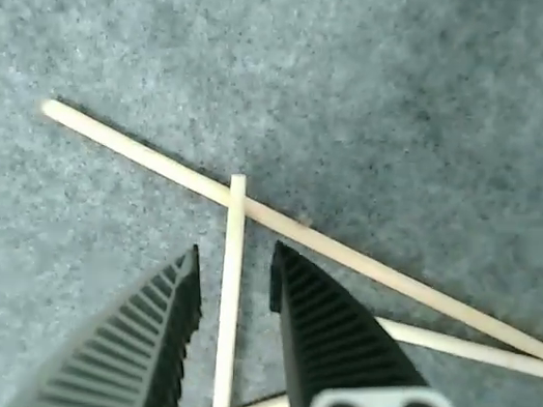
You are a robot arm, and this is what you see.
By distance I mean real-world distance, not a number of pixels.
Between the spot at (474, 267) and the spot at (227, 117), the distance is 9.3 centimeters.
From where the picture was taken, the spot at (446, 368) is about 16.1 centimeters away.
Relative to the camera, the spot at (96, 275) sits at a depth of 15.5 centimeters.
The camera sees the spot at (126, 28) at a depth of 14.0 centimeters.
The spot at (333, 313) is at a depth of 10.3 centimeters.
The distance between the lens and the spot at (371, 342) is 9.4 centimeters.
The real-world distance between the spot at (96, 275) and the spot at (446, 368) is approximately 12.2 centimeters.
